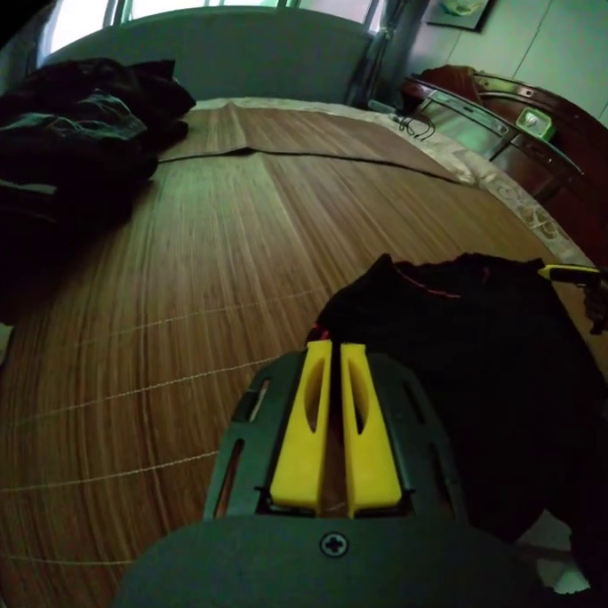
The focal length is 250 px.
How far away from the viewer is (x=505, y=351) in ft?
0.775

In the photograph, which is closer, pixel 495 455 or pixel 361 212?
pixel 495 455

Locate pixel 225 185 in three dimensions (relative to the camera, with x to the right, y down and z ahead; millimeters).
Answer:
(-128, -193, 380)

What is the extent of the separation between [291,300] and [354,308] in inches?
2.47

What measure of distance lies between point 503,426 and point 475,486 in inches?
2.93

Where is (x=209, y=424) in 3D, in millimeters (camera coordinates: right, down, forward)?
(-72, 85, 163)

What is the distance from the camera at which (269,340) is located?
21.8 centimetres

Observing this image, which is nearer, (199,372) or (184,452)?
(184,452)

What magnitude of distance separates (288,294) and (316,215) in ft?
0.528

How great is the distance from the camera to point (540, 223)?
63.2cm

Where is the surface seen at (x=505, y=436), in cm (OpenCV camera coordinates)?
(19.3, 11.9, 16.6)

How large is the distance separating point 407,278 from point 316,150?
0.426 meters

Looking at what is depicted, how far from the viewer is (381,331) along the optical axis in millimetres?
235

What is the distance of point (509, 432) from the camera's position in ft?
0.553

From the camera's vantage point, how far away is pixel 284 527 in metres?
0.041

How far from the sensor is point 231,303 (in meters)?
0.237

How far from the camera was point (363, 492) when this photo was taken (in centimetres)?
5.4

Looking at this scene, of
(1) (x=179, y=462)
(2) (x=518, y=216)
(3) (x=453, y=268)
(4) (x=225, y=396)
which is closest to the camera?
(1) (x=179, y=462)

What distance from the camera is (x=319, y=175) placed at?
17.85 inches

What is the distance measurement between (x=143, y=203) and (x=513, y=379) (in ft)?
1.803

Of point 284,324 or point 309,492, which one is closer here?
point 309,492

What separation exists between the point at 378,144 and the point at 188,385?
2.818ft

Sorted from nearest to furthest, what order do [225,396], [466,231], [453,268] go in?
[225,396], [453,268], [466,231]
